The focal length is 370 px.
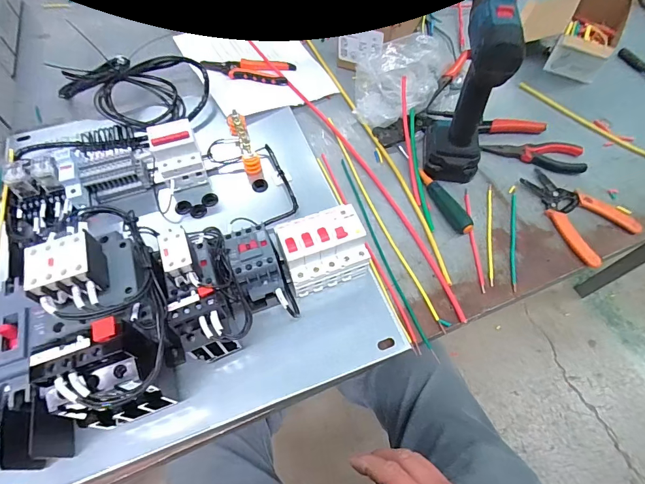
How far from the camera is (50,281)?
0.913 feet

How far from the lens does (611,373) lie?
3.252 feet

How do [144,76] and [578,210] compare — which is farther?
[144,76]

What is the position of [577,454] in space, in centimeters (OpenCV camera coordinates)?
(62.8, 52.3, 89.3)

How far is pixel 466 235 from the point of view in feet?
1.578

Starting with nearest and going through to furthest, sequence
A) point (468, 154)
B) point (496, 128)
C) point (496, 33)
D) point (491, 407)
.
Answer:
point (496, 33)
point (468, 154)
point (496, 128)
point (491, 407)

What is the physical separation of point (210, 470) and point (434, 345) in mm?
361

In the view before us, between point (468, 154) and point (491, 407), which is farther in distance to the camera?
point (491, 407)

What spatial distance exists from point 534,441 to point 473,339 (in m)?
0.274

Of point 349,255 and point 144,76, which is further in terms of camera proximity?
point 144,76

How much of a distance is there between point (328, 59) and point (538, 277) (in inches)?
19.87

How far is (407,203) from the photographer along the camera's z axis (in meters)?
0.507

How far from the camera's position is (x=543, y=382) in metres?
0.975

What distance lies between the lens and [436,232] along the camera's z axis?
0.487 metres

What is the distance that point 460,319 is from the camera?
426 millimetres

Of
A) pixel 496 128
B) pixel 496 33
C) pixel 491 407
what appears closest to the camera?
pixel 496 33

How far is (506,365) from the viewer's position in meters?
1.002

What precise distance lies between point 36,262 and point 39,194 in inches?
9.19

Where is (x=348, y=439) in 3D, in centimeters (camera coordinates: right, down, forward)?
(6.7, 50.2, 92.9)

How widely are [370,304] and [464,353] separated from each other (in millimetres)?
713

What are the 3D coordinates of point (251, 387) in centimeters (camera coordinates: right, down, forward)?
(-7.9, 16.2, 40.9)

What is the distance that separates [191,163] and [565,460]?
107.7 centimetres

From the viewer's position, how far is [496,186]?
0.524 meters
